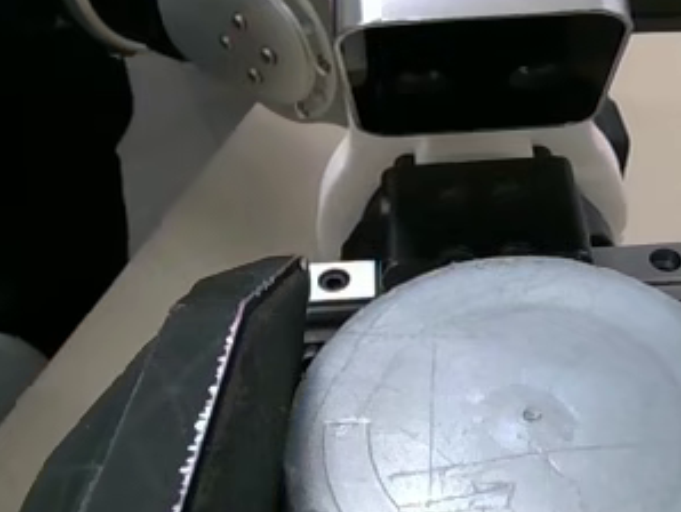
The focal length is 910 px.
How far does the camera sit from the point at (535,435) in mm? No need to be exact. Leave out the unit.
79
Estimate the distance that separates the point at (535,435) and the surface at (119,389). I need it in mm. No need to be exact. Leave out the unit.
35
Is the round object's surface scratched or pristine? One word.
Scratched
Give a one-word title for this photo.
Gripper
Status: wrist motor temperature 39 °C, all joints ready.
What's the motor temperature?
39 °C
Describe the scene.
A round, scratched grey object fills the lower right, next to a dark angular gripper finger. Behind it are black, white and silver mechanical parts. The background has a pale beige surface and a very dark area on the left.
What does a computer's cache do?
It keeps frequently used data close at hand so it can be accessed faster.
